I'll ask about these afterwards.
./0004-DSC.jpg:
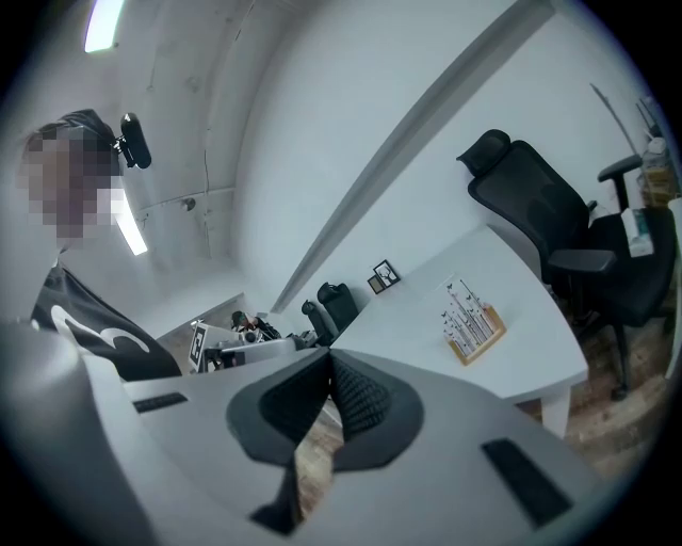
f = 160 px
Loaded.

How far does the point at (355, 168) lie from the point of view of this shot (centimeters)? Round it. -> 92 cm
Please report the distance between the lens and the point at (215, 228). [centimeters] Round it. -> 225 cm
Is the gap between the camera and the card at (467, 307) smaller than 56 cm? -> Yes
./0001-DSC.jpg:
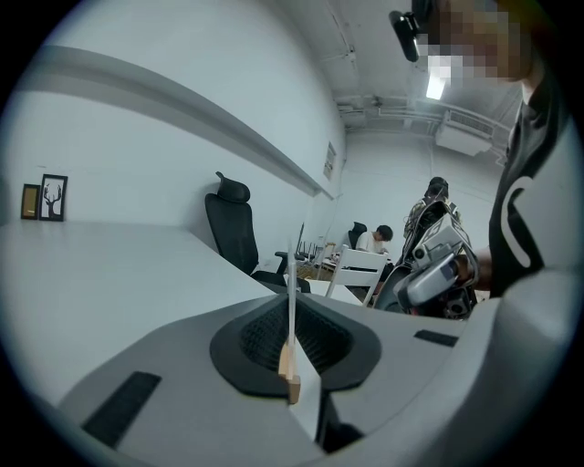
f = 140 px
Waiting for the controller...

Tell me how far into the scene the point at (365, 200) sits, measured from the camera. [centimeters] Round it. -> 227 cm
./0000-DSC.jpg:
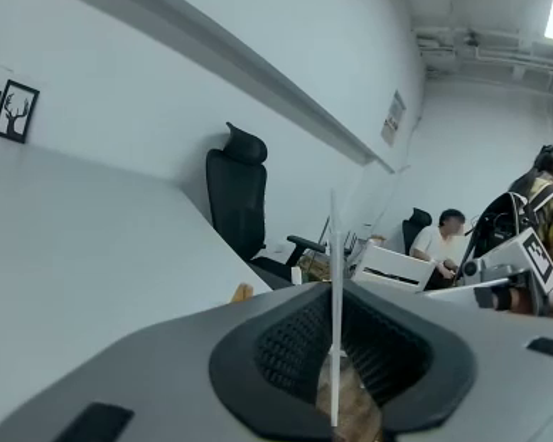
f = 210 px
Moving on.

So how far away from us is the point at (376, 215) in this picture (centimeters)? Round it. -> 252 cm
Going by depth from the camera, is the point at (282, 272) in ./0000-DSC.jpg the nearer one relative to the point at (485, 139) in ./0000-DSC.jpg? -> Yes
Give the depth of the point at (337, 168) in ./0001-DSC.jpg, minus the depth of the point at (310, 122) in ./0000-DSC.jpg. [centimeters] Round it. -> 83 cm
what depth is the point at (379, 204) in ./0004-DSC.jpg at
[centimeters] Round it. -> 107 cm
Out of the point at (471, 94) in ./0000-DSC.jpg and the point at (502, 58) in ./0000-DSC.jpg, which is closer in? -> The point at (502, 58) in ./0000-DSC.jpg
